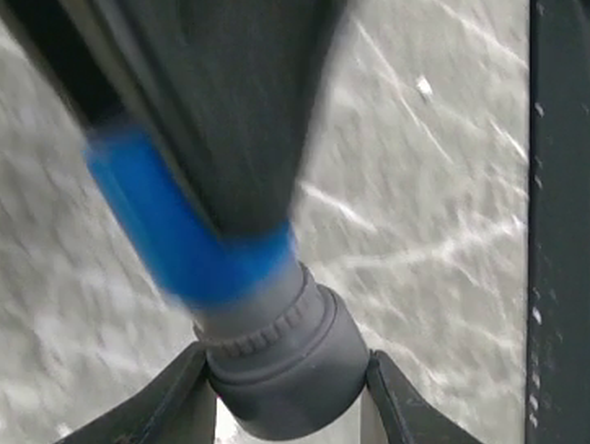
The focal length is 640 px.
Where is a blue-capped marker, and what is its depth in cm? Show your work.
Position in the image: (286, 353)
Edge pixels: (178, 299), (291, 234)
Size in the image = sqrt((291 - 178)**2 + (299 - 234)**2) = 130 px
True size ~ 2.3 cm
Depth = focal length * true size / size in the image = 640 * 2.3 / 130 = 11.3 cm
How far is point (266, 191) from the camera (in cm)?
9.9
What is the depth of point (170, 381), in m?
0.117
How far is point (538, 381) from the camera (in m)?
0.382
